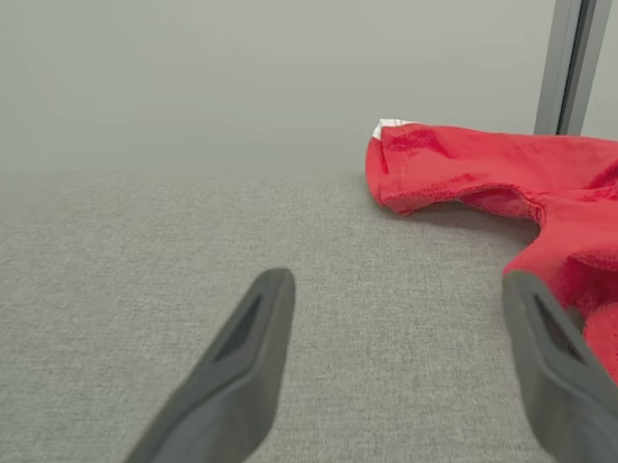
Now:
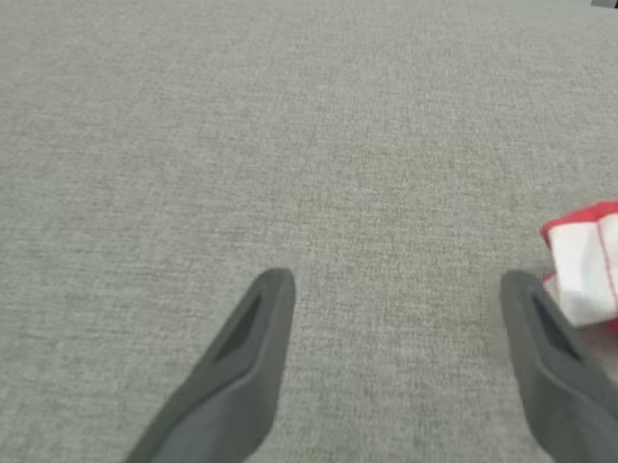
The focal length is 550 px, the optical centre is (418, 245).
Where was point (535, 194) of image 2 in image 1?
[436, 374]
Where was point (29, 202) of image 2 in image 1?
[23, 415]
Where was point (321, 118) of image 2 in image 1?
hidden
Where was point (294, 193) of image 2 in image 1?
hidden
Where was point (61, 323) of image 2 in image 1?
out of view
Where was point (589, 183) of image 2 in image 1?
[482, 358]
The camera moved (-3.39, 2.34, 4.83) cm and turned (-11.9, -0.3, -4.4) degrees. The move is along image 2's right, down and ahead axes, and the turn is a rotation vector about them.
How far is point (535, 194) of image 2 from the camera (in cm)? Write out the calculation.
Same point in image 1: (436, 374)
Lens distortion: small
Corrected for the turn = (436, 374) rotated by (11.9, 0.3, 4.4) degrees = (433, 259)
Disparity in x = 433 - 535 = -102 px
Pixels from centre = 433 - 418 = 15 px
Depth = (focal length * move right - pixels from centre * move ahead) / disparity = (550 * (-3.39) - 15 * 4.83) / (-102) = (-1864.5 - 72.45) / (-102) = -1936.95 / (-102) = 19.0 cm
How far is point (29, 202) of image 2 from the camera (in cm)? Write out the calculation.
Same point in image 1: (23, 415)
Lens distortion: too large to triangulate
Depth ~ 16.7 cm
